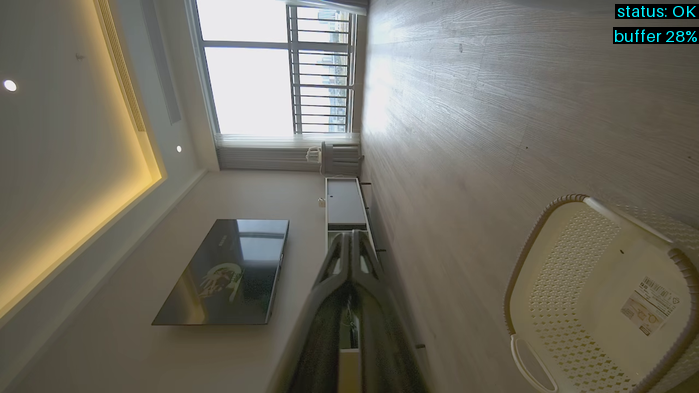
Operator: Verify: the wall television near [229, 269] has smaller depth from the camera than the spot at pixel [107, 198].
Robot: Yes
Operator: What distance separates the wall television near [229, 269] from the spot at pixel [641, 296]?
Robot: Roughly 2.22 meters in a straight line.
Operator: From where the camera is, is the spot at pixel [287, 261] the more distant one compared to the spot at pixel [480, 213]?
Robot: Yes
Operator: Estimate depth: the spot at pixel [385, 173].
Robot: Around 2.30 meters.
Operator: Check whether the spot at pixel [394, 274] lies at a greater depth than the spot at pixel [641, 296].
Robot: Yes
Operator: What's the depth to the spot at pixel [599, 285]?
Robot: It's about 0.43 meters away.
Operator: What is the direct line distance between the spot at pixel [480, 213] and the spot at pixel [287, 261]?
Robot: Best guess: 1.75 meters.
